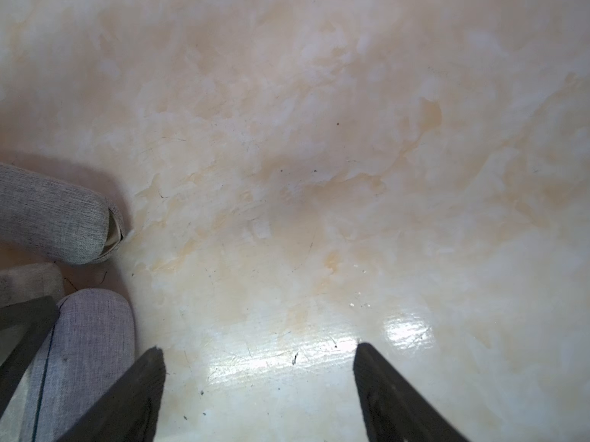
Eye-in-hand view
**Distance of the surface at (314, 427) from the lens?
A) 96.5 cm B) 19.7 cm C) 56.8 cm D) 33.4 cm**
B)

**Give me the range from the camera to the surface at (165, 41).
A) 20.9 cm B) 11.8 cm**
A)

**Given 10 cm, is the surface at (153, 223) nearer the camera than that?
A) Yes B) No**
B)

